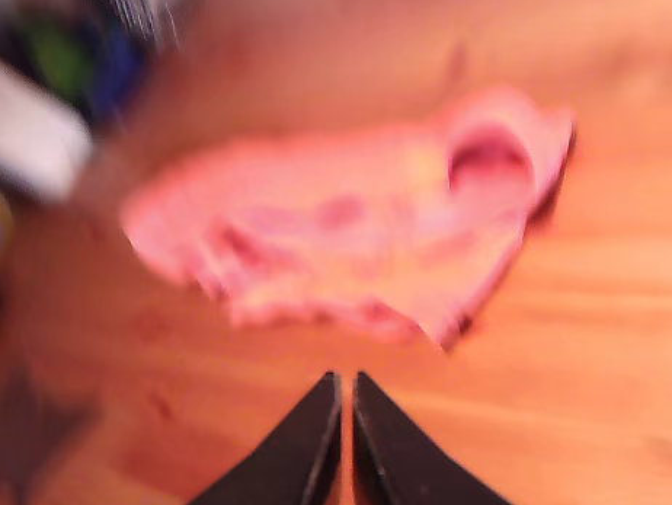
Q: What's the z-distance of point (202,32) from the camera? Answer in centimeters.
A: approx. 84.7 centimeters
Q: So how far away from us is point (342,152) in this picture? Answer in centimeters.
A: approx. 53.0 centimeters
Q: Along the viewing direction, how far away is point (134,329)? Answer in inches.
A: approx. 22.8 inches
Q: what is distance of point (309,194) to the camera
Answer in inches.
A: approx. 20.8 inches
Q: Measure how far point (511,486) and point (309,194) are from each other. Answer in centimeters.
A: approx. 28.6 centimeters
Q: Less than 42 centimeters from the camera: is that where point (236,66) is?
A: no
